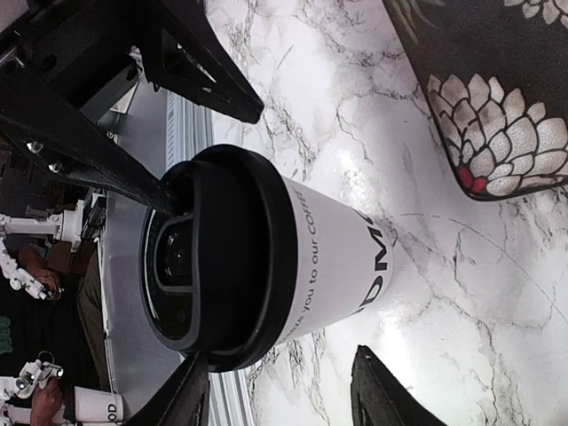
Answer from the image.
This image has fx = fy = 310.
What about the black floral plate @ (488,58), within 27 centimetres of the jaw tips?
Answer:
Yep.
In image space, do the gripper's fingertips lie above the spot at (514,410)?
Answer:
Yep.
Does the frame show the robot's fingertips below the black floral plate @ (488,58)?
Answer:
Yep.
